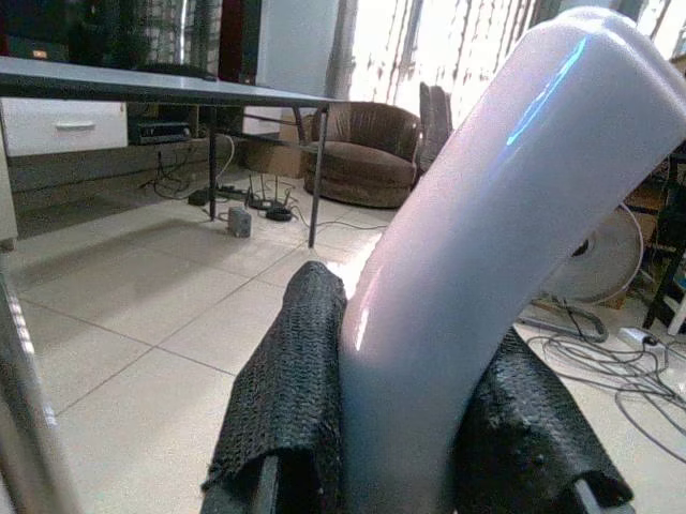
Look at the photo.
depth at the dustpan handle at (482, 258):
61mm
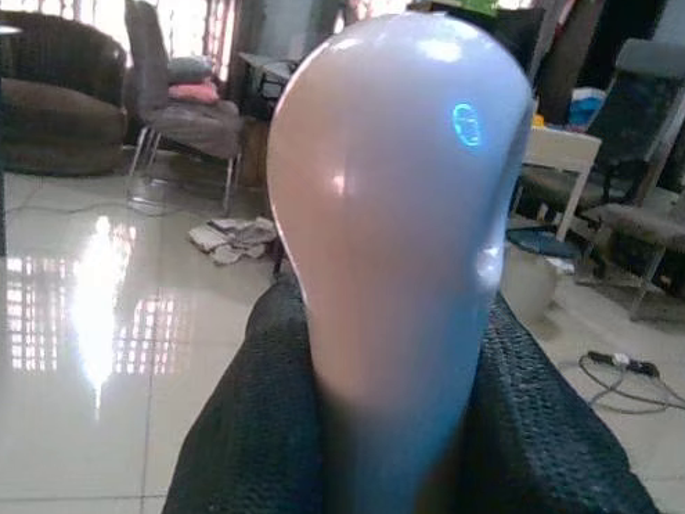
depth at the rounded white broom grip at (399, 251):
59mm
